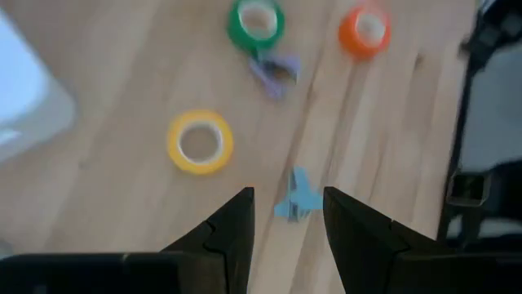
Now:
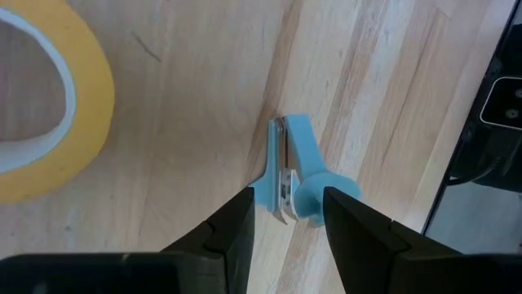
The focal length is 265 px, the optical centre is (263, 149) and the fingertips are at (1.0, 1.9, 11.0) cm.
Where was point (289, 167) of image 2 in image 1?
[294, 190]
